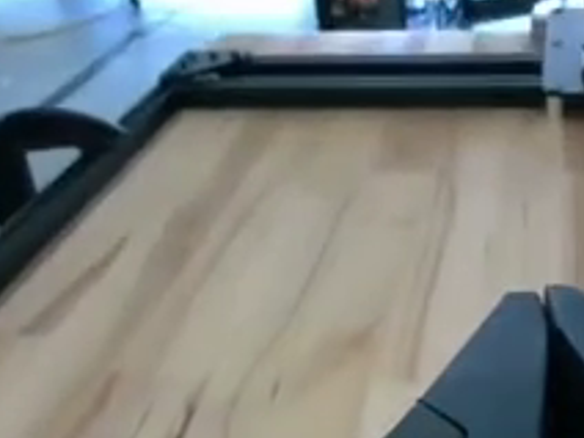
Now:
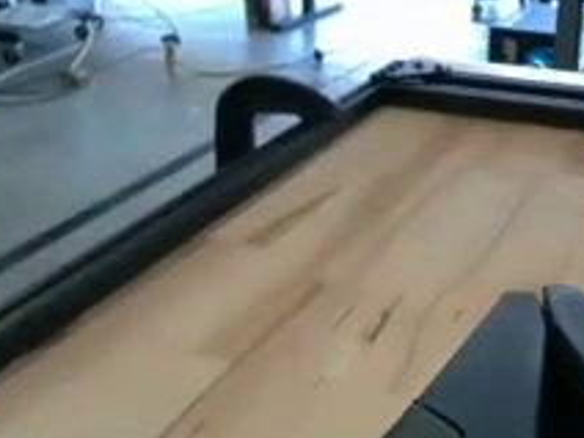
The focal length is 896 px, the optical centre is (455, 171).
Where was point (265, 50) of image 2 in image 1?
[76, 3]
